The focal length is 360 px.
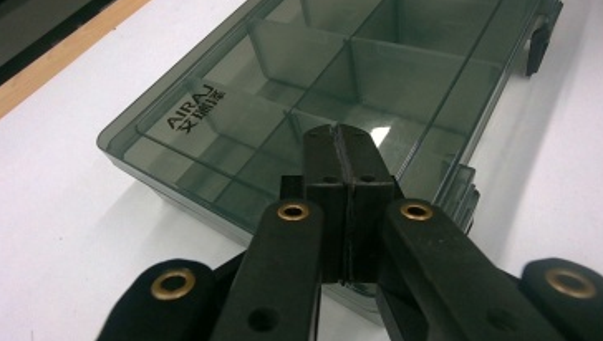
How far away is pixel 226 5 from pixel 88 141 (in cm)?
15.4

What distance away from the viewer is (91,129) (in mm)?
236

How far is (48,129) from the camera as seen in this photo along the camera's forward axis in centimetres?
24.8

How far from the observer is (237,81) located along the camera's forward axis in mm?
203

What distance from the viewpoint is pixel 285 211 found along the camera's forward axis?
8.0 cm

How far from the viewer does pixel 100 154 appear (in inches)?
8.65

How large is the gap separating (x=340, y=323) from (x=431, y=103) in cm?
10.3

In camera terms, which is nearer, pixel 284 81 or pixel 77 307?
pixel 77 307

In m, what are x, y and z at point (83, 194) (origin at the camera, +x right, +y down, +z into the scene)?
(-0.121, 0.013, 0.202)

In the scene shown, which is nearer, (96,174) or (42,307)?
(42,307)

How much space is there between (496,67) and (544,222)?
2.46 inches

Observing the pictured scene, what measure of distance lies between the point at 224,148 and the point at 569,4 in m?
0.218

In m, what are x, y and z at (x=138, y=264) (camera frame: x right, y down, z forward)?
(-0.075, 0.043, 0.166)

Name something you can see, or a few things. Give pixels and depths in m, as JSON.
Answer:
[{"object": "box", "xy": [356, 65], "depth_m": 0.169}]

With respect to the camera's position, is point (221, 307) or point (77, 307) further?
point (77, 307)

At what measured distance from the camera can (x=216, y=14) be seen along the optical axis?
0.293 m

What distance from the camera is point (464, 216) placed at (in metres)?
0.107

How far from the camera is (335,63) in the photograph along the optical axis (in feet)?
0.519
